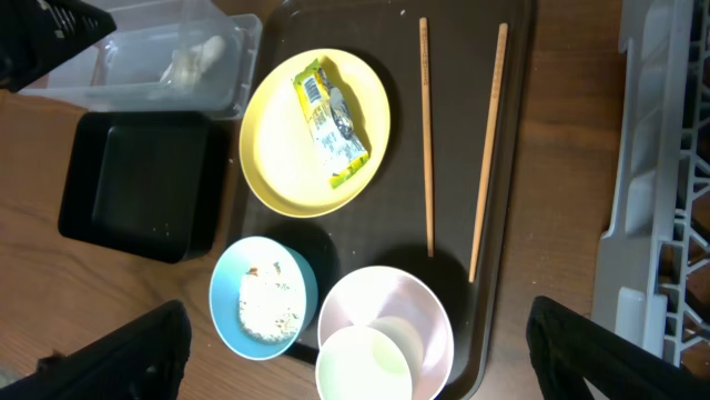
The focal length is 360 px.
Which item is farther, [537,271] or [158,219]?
[158,219]

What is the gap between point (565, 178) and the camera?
303 mm

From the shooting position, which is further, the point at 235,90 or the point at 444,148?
the point at 235,90

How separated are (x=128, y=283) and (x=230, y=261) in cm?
21.9

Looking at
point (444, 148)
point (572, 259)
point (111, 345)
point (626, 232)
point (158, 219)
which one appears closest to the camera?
point (111, 345)

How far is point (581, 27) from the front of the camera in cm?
31.1

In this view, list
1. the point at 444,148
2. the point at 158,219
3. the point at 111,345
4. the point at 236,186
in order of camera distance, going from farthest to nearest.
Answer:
the point at 158,219 > the point at 236,186 > the point at 444,148 > the point at 111,345

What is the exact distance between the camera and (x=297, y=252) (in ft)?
1.25

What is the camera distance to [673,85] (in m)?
0.20

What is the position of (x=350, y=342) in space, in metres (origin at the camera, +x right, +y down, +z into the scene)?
(-0.001, 0.109, 0.270)

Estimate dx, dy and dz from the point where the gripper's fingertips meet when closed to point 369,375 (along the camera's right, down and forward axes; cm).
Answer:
(1.4, 9.6, 17.2)

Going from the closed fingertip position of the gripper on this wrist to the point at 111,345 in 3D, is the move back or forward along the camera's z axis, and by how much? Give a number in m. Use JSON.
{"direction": "back", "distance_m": 0.025}

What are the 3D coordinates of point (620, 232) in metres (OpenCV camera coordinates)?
(0.184, 0.024, 0.244)

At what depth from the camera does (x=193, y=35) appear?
0.39 metres

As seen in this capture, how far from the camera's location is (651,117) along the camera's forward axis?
0.22 m

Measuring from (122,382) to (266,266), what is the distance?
33.8 cm

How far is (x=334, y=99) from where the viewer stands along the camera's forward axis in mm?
370

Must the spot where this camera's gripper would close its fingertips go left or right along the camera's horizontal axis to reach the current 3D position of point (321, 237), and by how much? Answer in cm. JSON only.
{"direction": "left", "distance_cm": 3.3}

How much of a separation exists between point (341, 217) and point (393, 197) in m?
0.06

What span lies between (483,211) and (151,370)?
29.1cm

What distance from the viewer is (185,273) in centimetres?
46.1

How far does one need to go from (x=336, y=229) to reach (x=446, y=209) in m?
0.12

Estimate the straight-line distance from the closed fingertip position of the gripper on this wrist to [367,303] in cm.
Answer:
25.8

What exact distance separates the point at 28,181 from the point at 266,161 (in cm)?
52.5

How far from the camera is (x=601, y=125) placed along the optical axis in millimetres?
296

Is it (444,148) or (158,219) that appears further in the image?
(158,219)

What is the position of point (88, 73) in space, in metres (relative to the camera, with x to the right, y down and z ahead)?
(-0.416, -0.196, 0.562)
